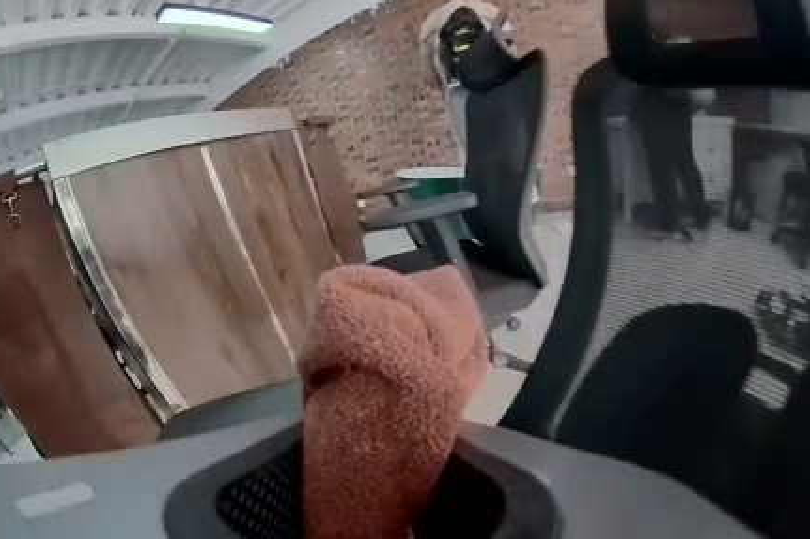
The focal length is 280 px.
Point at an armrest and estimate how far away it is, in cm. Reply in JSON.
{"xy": [444, 207], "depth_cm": 51.3}
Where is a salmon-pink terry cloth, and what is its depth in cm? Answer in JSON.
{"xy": [393, 359], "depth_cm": 6.7}
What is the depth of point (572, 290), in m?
0.269
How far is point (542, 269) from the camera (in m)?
0.658
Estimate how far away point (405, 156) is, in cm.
286.2
